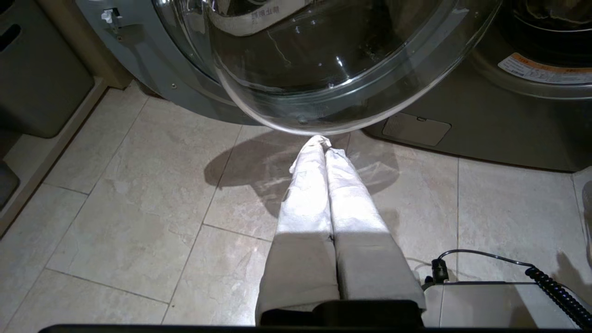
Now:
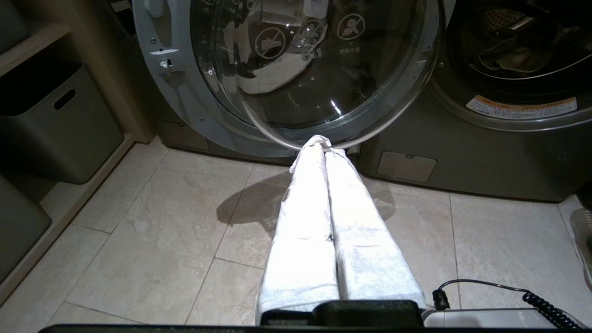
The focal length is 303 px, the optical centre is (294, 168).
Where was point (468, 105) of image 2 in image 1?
[500, 64]
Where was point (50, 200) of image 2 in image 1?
[16, 156]
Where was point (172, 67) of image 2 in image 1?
[121, 19]
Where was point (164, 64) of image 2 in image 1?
[108, 18]
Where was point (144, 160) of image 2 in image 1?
[120, 110]
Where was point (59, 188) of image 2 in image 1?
[25, 142]
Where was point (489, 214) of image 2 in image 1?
[497, 183]
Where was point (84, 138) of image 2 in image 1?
[43, 86]
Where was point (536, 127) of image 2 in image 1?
[577, 94]
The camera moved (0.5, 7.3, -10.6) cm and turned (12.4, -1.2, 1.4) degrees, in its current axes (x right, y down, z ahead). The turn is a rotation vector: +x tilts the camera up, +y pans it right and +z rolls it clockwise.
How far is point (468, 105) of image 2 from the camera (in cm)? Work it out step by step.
Same point in image 1: (500, 64)
Lens distortion: small
Without the rotation = (500, 64) rotated by (-12.4, 1.2, -1.4) degrees = (497, 128)
Disparity in x = 497 - 468 = 29 px
Pixels from centre = 497 - 294 = 203 px
Depth = (focal length · move right - pixels from centre · move ahead) / disparity = (303 · 0.5 - 203 · (-10.6)) / 29 = (151.5 - (-2151.8)) / 29 = 2303.3 / 29 = 79.4 cm
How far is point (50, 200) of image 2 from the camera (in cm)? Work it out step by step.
Same point in image 1: (16, 156)
Lens distortion: small
Without the rotation = (16, 156) rotated by (-12.4, 1.2, -1.4) degrees = (23, 229)
Disparity in y = 229 - 200 = 29 px
Pixels from centre = 229 - 168 = 61 px
Depth = (focal length · move down - pixels from centre · move ahead) / disparity = (303 · 7.3 - 61 · (-10.6)) / 29 = (2211.9 - (-646.6)) / 29 = 2858.5 / 29 = 98.6 cm
